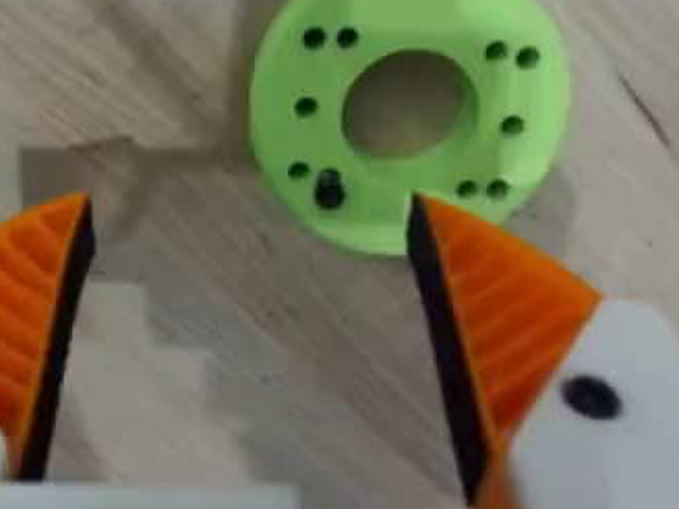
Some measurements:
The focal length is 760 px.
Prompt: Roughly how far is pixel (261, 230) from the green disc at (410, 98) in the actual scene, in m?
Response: 0.063 meters

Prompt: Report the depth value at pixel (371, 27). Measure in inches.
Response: 7.9 inches

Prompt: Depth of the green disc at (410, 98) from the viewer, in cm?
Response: 22.8 centimeters

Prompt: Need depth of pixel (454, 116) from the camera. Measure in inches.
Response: 9.0 inches

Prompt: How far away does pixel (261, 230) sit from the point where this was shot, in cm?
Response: 24.3 centimeters

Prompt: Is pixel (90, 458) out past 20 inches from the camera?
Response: No

